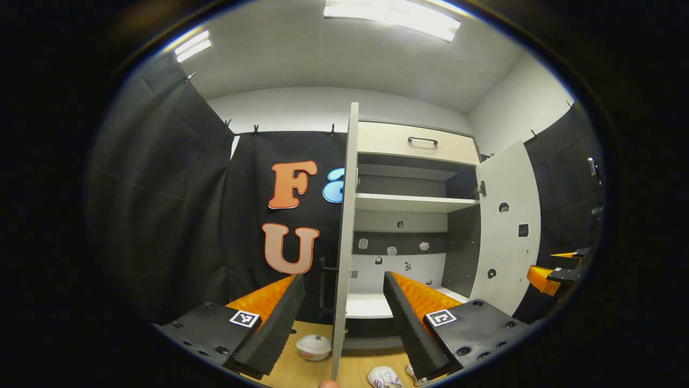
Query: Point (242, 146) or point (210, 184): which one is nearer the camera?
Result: point (210, 184)
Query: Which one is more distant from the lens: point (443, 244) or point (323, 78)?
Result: point (323, 78)
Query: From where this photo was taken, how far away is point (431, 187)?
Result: 0.772 m
